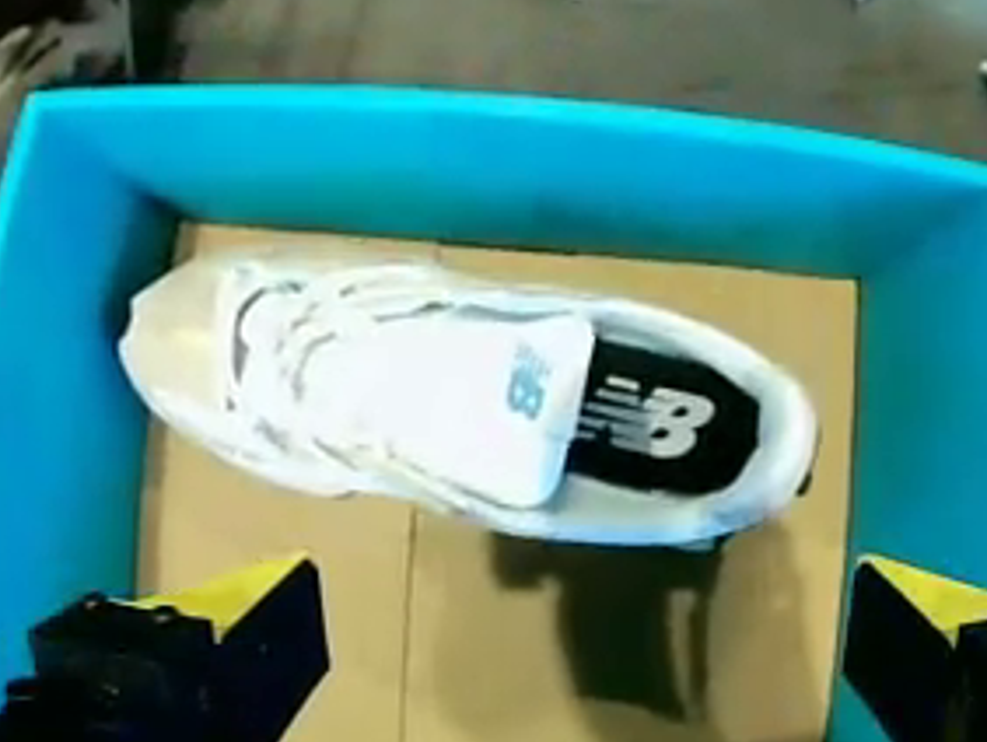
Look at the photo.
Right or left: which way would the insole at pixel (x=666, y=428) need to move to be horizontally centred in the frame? left
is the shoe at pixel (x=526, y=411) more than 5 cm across yes
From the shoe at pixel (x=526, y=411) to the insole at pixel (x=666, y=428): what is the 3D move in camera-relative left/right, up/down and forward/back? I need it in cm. right 5.2; down 1.7; forward 6.3
